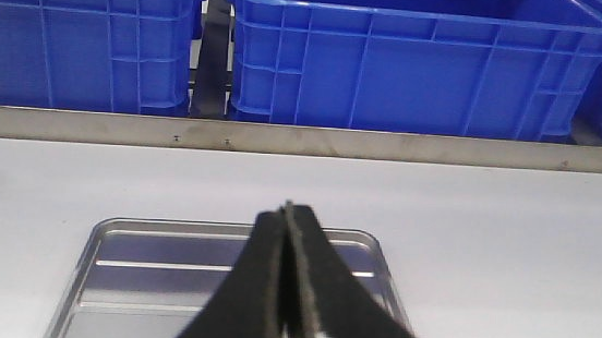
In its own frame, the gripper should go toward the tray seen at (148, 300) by nine centimetres to the left and eighteen centimetres down.
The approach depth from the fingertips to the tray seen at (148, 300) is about twenty centimetres.
